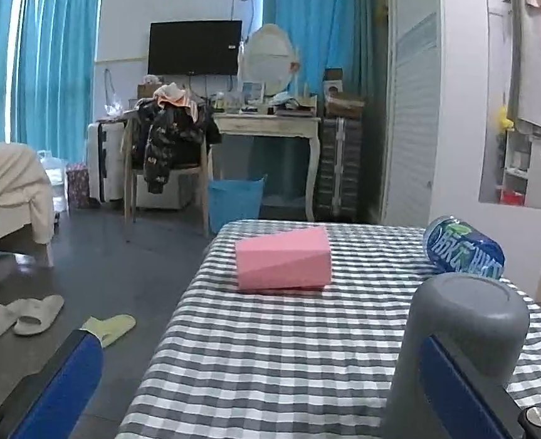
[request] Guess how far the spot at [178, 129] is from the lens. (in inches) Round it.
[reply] The camera is separated from the spot at [178, 129] by 71 inches.
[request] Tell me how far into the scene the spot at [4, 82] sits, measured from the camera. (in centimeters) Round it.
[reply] The spot at [4, 82] appears at a camera distance of 276 centimeters.
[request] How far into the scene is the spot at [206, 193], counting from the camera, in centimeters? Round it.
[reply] In camera coordinates, the spot at [206, 193] has a depth of 212 centimeters.
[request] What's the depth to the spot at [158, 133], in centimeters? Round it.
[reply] Looking through the camera, the spot at [158, 133] is about 173 centimeters away.
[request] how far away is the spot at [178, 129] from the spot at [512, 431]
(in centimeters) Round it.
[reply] The estimated distance from the spot at [178, 129] to the spot at [512, 431] is 187 centimeters.
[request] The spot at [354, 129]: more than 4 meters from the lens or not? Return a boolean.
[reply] false
